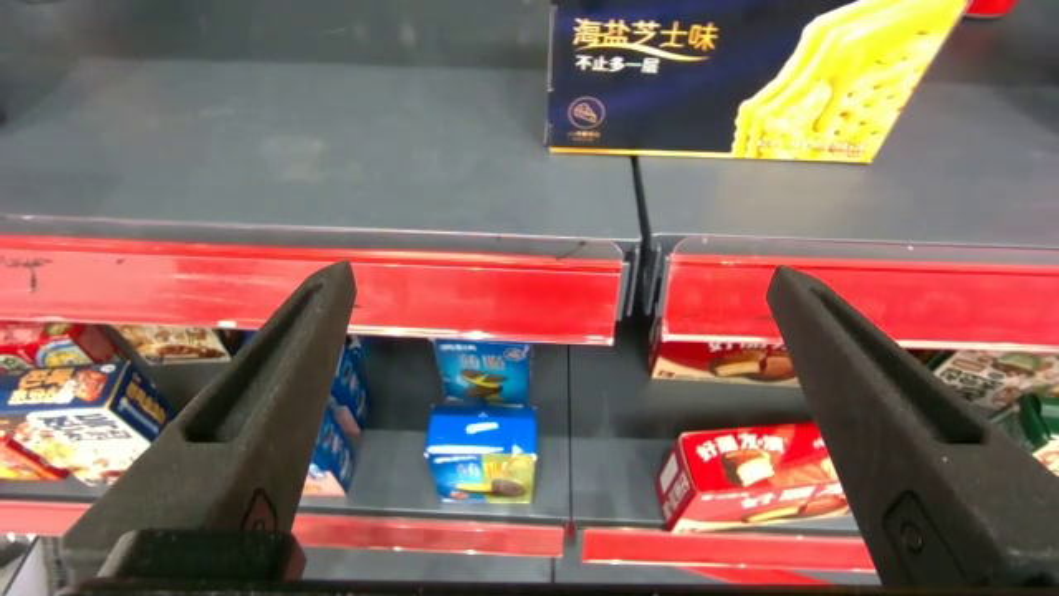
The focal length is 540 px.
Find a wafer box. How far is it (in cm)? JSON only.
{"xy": [758, 80], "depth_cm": 23.6}
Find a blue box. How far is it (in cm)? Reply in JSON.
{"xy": [480, 437], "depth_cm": 47.1}
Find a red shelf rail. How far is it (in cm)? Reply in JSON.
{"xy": [93, 280], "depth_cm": 23.9}
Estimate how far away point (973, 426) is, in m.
0.079
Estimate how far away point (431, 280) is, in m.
0.234
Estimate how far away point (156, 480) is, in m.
0.069
